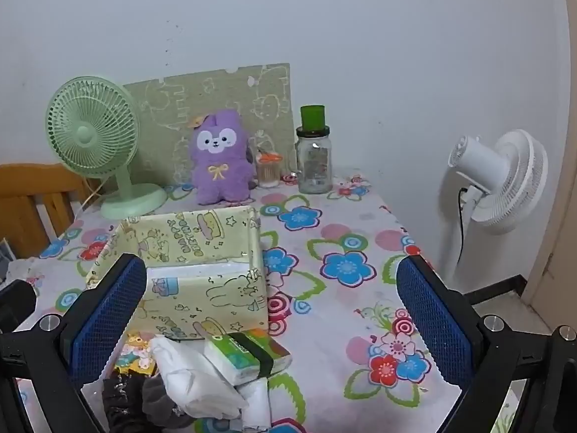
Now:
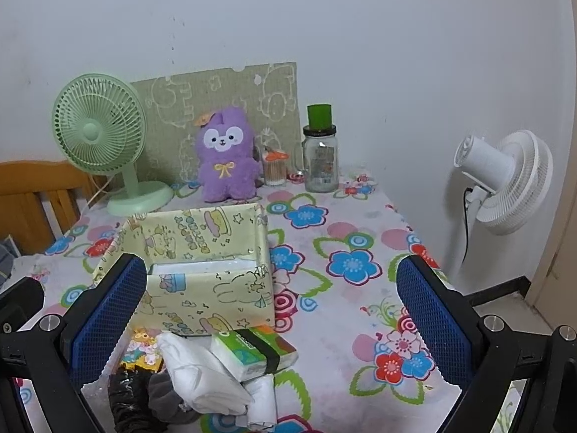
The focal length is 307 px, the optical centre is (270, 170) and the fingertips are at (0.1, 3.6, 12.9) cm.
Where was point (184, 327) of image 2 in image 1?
[177, 331]
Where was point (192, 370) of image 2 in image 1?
[186, 374]
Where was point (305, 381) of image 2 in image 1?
[299, 384]
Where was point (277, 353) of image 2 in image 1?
[271, 356]
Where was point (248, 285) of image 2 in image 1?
[241, 289]
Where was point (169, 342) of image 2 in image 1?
[162, 346]
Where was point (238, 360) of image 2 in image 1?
[231, 364]
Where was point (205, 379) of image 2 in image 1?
[199, 384]
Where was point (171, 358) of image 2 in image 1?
[164, 362]
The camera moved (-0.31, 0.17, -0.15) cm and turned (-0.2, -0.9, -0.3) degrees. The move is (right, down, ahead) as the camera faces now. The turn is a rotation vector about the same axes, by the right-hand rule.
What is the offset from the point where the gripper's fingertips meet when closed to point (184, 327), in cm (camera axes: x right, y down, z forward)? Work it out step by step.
Same point in image 1: (177, 331)
Lens distortion: too large to triangulate
Depth by eye ≈ 30.4 cm
Right of the camera ≈ -9.7 cm
Down from the camera ≈ 17.7 cm
From the fingertips = (right, down, depth) − fingertips = (-9.7, 17.7, 30.4) − (0.1, 3.6, 12.9) = (-9.8, 14.1, 17.5) cm
Between the fingers? no
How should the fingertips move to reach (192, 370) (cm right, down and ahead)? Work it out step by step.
Same point in image 1: (186, 374)
Lens distortion: too large to triangulate
Depth by eye ≈ 19.1 cm
Right of the camera ≈ -5.9 cm
Down from the camera ≈ 15.1 cm
From the fingertips = (right, down, depth) − fingertips = (-5.9, 15.1, 19.1) − (0.1, 3.6, 12.9) = (-6.0, 11.5, 6.2) cm
Between the fingers? no
